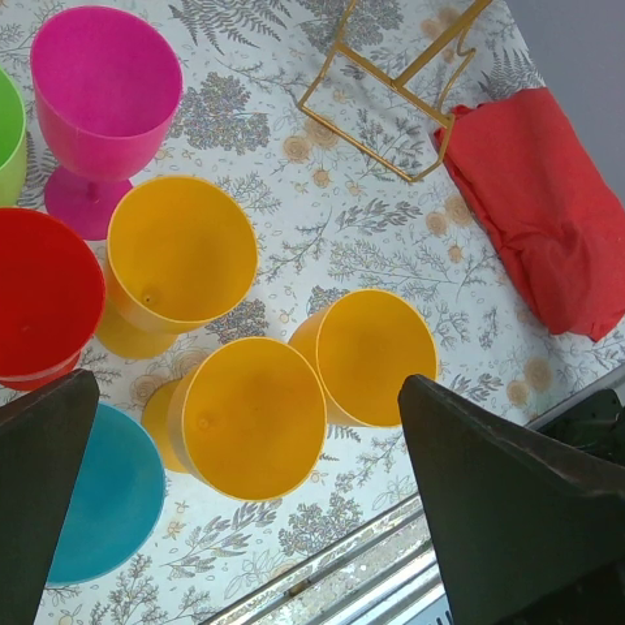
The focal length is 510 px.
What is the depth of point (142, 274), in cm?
35.7
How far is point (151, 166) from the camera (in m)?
0.453
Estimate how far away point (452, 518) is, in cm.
11.1
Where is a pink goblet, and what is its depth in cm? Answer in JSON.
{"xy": [104, 72], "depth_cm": 32.4}
